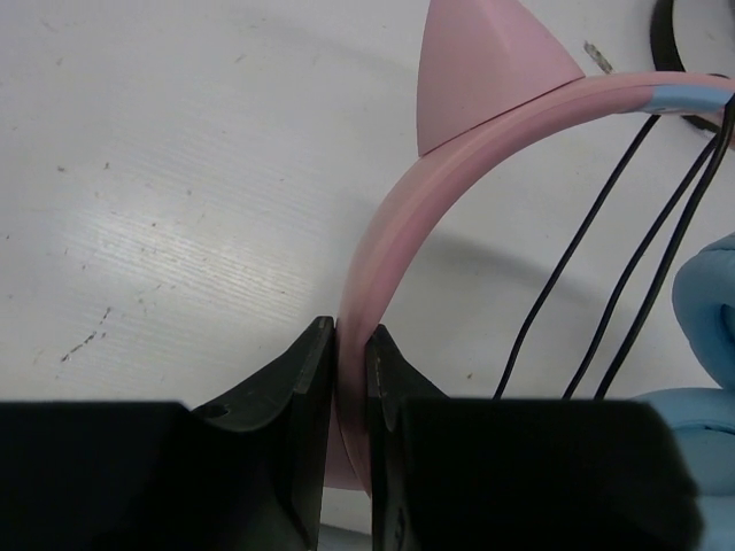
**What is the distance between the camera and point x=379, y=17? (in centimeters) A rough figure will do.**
32 centimeters.

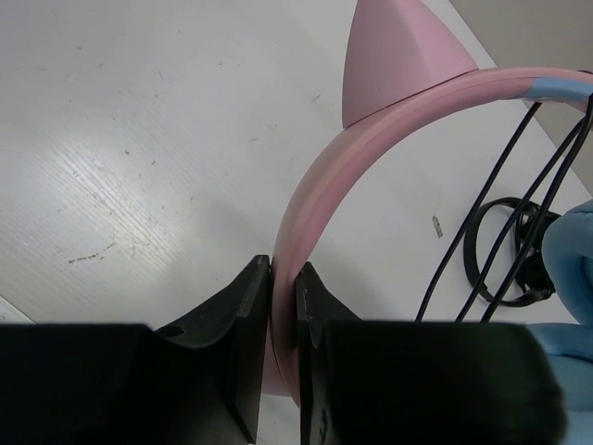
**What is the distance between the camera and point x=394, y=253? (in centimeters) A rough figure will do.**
46 centimeters.

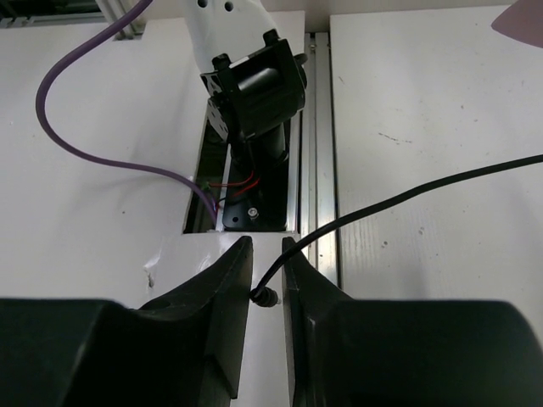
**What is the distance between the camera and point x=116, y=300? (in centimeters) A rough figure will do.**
33 centimeters.

